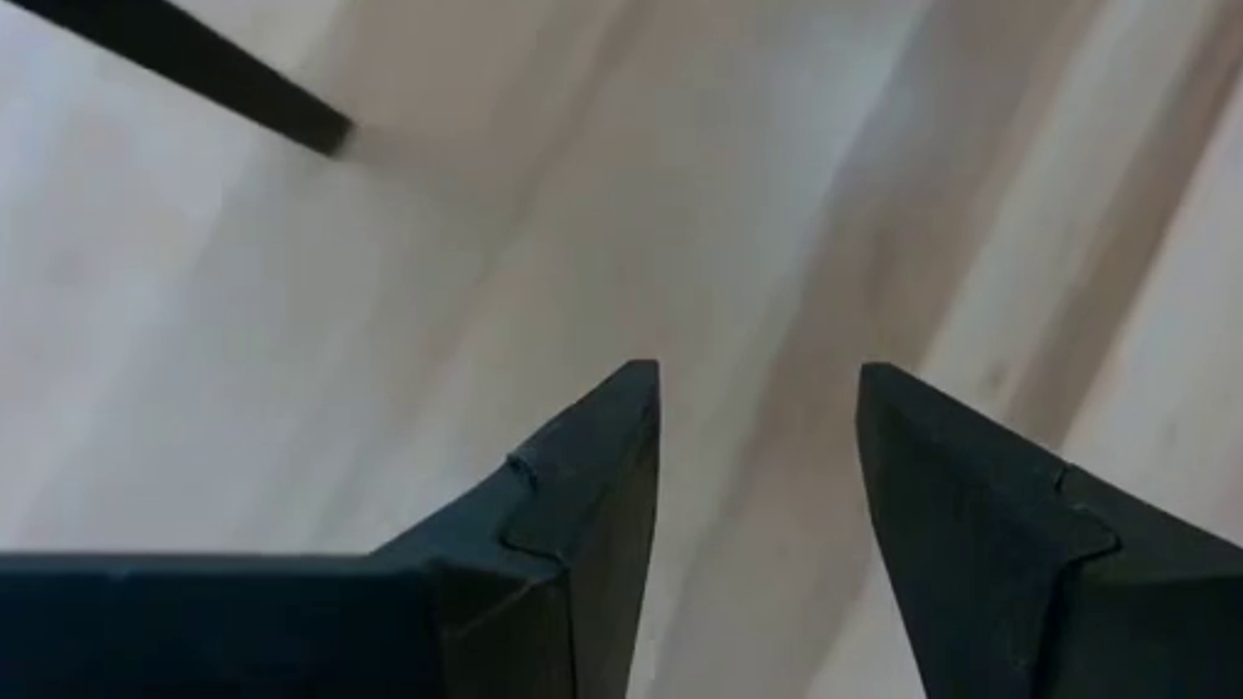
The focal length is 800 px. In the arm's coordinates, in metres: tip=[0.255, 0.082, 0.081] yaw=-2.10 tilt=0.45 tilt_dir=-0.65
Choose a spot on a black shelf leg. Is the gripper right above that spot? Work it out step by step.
Black shelf leg: pixel (129, 13)
Going straight down, the gripper lands at: (720, 374)
Error right in the image ≈ -0.091 m
Error up in the image ≈ 0.056 m
Image right, in the arm's axes = (cos(yaw), sin(yaw)) = (cos(-2.10), sin(-2.10)) = (-0.505, -0.863)
Image up, in the arm's axes = (-sin(yaw), cos(yaw)) = (0.863, -0.505)
Move = error right × image right + error up × image up = -0.091 × (-0.505, -0.863) + 0.056 × (0.863, -0.505) = (0.094, 0.050) m
New position = tip + move = (0.255, 0.082) + (0.094, 0.050) = (0.349, 0.132) m
Distance to move = √(0.094² + 0.050²) = 0.106 m
Lined up (within 0.02 m)? 0.106 ≥ 0.02, so no
